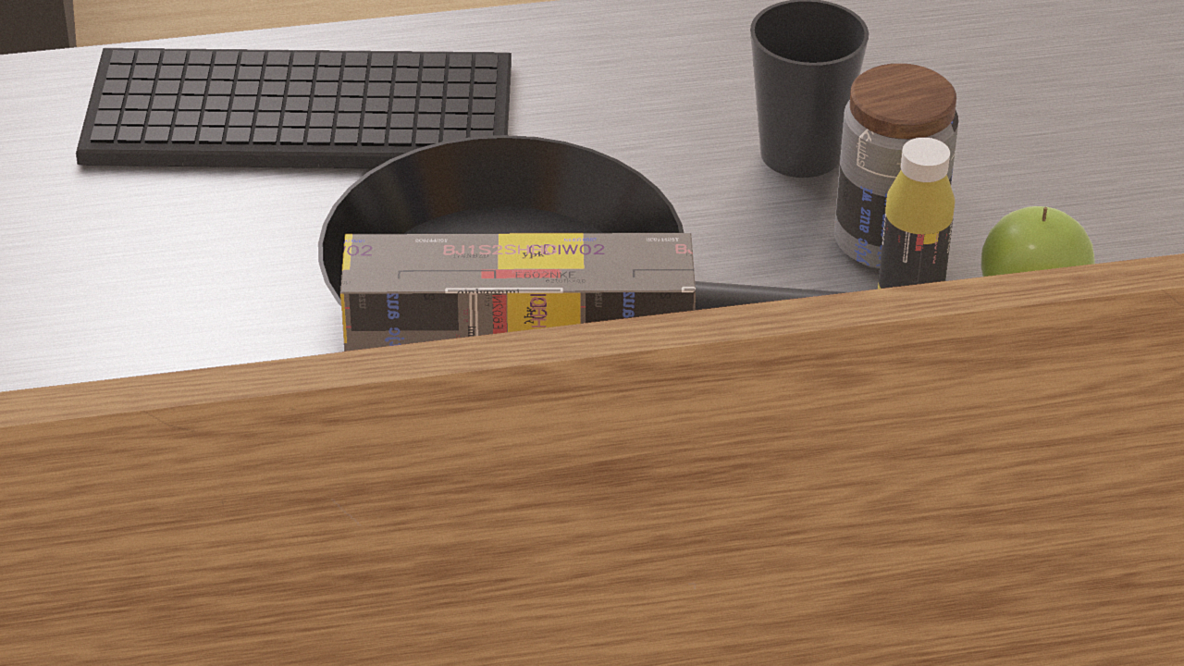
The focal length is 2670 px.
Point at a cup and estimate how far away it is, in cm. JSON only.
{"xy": [805, 81], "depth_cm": 180.8}
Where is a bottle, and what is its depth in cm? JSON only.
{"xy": [918, 217], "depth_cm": 169.9}
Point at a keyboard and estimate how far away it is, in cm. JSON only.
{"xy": [287, 105], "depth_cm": 190.5}
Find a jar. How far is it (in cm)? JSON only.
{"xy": [879, 143], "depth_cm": 172.6}
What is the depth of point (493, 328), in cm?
153.8
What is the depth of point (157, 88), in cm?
192.0
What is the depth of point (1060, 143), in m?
1.907
